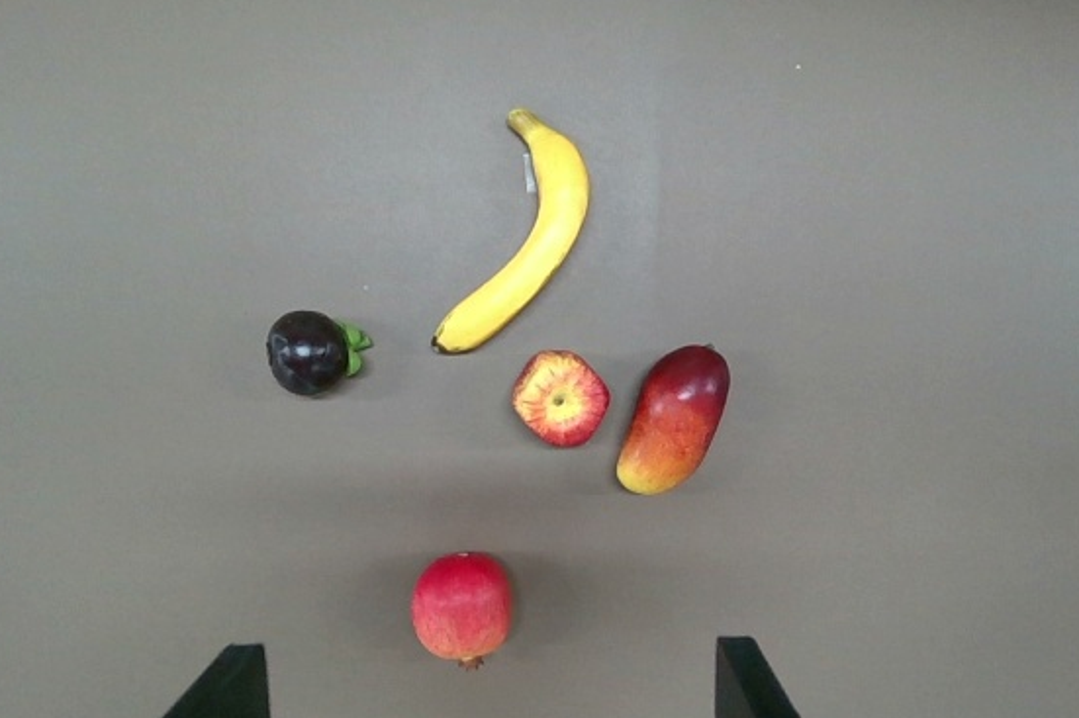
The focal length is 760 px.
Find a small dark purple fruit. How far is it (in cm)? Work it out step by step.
Position in the image: (314, 351)
Edges: (269, 332), (353, 373)
Apparent size = √((353 - 269)² + (373 - 332)²) = 93 px
Actual size ≈ 6.6 cm
Distance = focal length × actual size / apparent size = 760 × 6.6 / 93 = 53.9 cm
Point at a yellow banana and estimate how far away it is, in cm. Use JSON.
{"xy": [502, 298], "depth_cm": 55.8}
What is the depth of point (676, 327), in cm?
60.0
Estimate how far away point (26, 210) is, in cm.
57.4
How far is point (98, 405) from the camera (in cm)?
58.9
